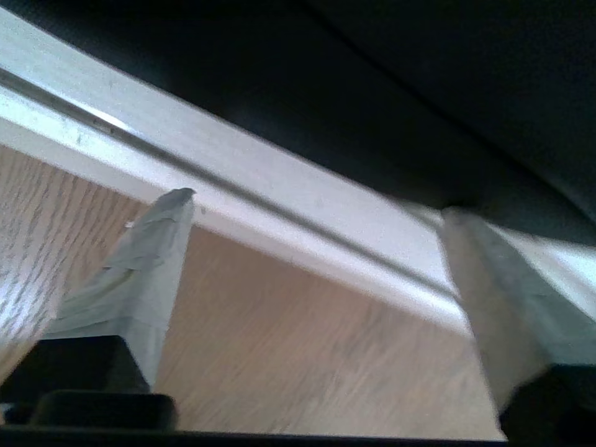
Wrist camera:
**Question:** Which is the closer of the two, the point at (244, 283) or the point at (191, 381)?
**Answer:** the point at (244, 283)

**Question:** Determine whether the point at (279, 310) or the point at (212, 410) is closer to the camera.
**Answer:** the point at (279, 310)

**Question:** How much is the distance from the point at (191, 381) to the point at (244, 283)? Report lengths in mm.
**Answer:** 145 millimeters

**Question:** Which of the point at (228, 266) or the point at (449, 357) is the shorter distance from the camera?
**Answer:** the point at (228, 266)

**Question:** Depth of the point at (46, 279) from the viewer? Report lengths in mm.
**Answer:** 296 millimeters

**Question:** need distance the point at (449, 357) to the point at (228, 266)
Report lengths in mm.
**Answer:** 393 millimeters

